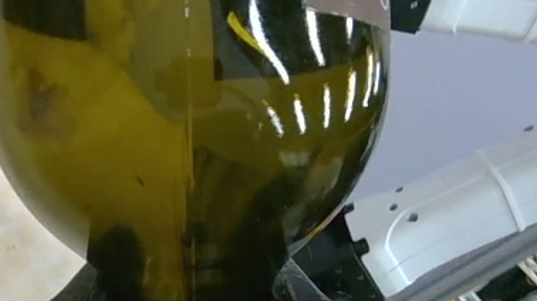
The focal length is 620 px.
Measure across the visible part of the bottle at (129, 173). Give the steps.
Actual size ≈ 5.7 cm
Edges: (6, 173), (358, 173)
Size in the image = 358 − 6 = 352 px
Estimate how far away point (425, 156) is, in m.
0.766
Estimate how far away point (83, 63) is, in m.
0.085
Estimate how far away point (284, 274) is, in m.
0.119
